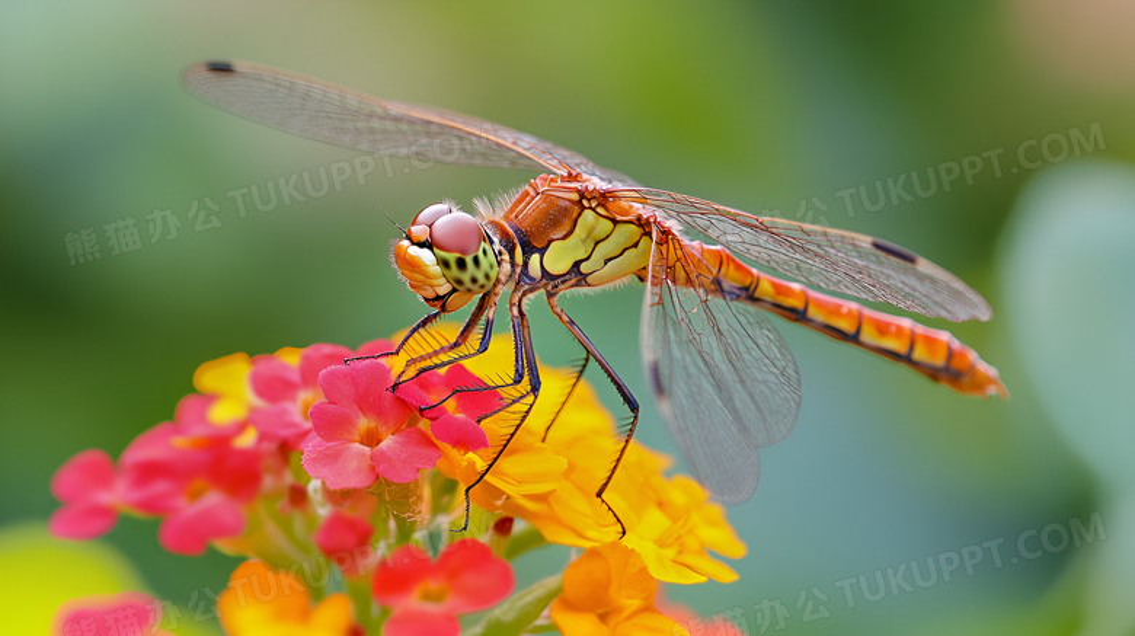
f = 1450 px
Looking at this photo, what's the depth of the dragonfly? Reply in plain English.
About 8.3 centimeters.
